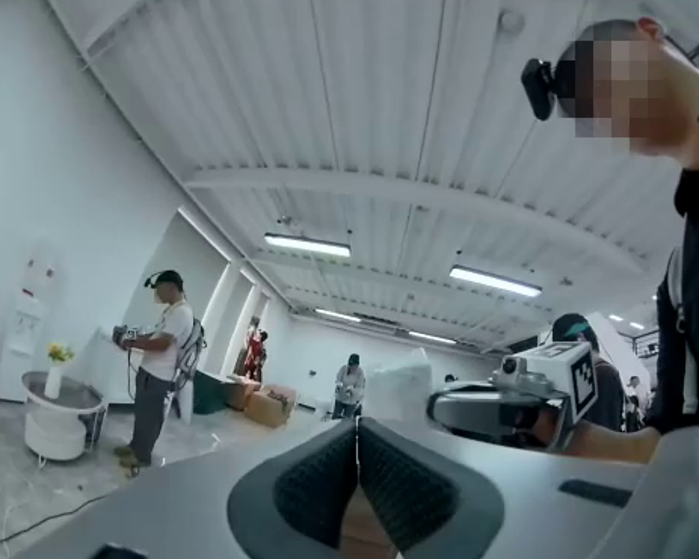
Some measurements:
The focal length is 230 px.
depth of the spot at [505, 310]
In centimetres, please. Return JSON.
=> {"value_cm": 333.2}
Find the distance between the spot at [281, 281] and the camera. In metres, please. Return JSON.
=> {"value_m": 4.953}
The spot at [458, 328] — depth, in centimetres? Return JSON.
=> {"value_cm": 440.1}
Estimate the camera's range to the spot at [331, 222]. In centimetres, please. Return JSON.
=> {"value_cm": 292.7}
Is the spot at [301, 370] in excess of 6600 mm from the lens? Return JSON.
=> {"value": false}
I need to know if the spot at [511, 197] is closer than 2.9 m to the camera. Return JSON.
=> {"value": true}
